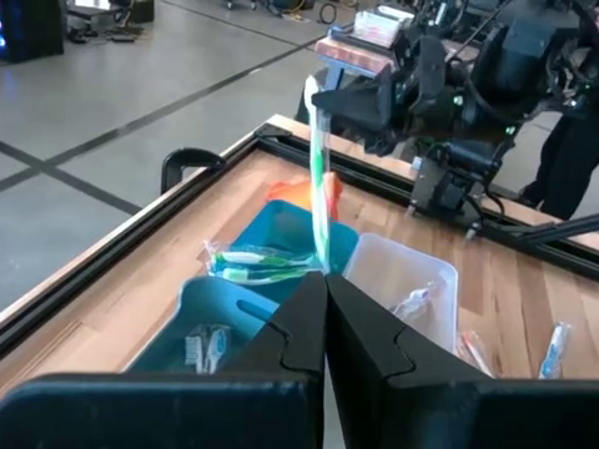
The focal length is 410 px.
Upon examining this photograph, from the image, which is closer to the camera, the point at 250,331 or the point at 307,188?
the point at 250,331

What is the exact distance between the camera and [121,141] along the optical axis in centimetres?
231.4

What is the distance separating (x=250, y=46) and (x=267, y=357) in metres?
4.777

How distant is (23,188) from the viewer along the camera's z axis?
1.810 meters

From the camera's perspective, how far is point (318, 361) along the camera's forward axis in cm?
6.3

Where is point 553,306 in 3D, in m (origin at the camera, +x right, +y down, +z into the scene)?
(0.374, 0.121, 0.602)

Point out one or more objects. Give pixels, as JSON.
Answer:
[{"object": "green toothbrush", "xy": [320, 187]}]

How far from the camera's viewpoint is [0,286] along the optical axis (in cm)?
138.2

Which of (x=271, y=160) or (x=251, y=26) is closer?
(x=271, y=160)

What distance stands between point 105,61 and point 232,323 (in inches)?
136.31

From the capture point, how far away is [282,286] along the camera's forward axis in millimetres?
470

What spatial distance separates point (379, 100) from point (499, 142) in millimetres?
132

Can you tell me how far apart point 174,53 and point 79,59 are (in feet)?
2.833

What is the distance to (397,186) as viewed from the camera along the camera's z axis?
0.764 meters

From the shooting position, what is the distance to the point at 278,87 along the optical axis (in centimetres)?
353.5

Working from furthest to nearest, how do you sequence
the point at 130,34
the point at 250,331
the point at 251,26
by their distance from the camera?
the point at 251,26
the point at 130,34
the point at 250,331

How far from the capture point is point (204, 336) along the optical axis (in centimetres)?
40.2

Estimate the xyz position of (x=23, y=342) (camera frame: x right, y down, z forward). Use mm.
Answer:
(-263, 112, 371)
